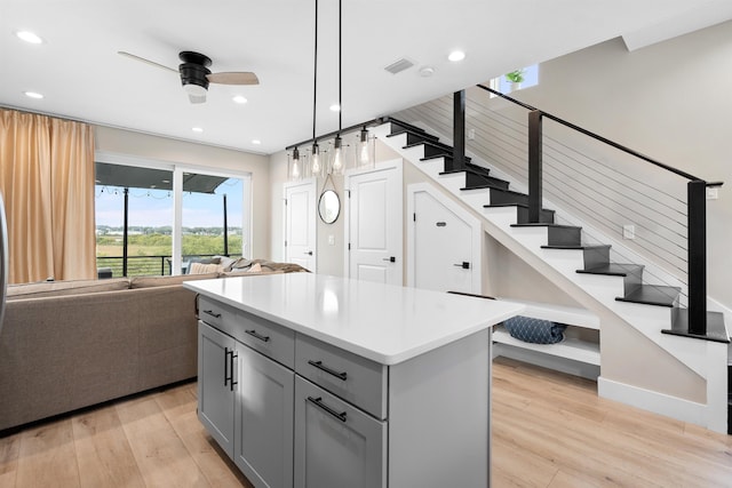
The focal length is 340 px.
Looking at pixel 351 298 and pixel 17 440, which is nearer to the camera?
pixel 351 298

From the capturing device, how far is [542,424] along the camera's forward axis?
222 cm

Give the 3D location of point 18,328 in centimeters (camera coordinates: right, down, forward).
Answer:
(-213, 52, 206)

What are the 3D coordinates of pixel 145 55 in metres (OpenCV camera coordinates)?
(-1.81, -1.55, 2.76)

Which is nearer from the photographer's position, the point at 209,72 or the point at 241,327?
the point at 241,327

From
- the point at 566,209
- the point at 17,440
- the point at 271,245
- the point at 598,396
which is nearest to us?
the point at 17,440

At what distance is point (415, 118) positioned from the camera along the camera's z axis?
4.82m

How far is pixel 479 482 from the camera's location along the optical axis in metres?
1.35

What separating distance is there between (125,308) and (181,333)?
1.48 ft

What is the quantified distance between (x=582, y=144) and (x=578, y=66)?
0.83 m

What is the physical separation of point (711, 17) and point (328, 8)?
306cm

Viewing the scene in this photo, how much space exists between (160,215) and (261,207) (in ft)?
5.25

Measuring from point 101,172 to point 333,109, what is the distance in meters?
3.38

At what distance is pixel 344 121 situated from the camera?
14.5 feet

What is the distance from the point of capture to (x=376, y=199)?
170 inches

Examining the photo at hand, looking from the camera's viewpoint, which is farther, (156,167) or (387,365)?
(156,167)

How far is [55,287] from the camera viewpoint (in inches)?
89.8

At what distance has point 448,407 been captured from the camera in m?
1.18

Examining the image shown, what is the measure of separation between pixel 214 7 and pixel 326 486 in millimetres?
2692

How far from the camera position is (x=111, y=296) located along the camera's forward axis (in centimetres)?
238

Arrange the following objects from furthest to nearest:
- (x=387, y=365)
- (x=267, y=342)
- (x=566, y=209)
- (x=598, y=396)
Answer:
(x=566, y=209)
(x=598, y=396)
(x=267, y=342)
(x=387, y=365)

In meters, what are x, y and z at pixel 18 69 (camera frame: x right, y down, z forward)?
(-3.08, -1.55, 2.98)

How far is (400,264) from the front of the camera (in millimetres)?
4051
